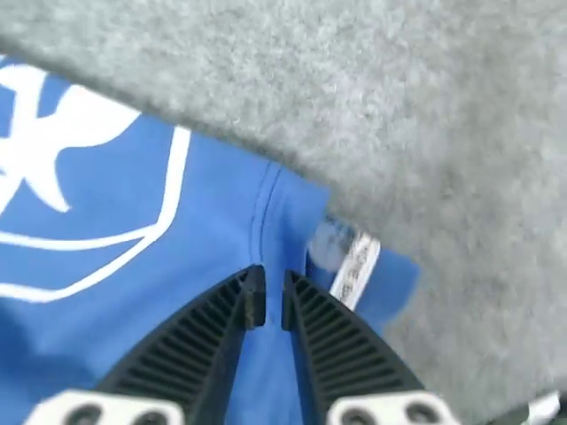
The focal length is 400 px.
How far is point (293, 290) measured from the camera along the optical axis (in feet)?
0.388

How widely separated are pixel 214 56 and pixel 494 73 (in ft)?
0.367

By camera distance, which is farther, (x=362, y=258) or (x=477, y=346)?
(x=477, y=346)

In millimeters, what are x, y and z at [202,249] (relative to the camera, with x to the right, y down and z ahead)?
(-33, 13, 147)

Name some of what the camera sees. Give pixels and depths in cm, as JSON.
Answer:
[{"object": "white neck label", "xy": [352, 260], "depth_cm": 14.3}, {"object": "shirt", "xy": [134, 230], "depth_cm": 14.3}]

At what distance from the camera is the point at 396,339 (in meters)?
0.177

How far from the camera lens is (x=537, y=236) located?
17.9 cm

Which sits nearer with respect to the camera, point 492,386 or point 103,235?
point 103,235

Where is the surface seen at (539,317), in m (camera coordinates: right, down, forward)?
(0.115, 0.049, 0.187)

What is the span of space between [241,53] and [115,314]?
10.6cm

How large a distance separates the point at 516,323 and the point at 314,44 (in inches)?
6.02

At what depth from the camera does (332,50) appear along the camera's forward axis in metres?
0.152

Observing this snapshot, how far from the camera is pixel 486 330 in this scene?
0.183m

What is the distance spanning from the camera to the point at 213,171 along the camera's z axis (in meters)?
0.143

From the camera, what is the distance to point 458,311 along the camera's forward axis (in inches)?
7.06

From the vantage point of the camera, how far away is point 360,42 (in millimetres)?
153

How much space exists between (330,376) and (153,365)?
0.124ft
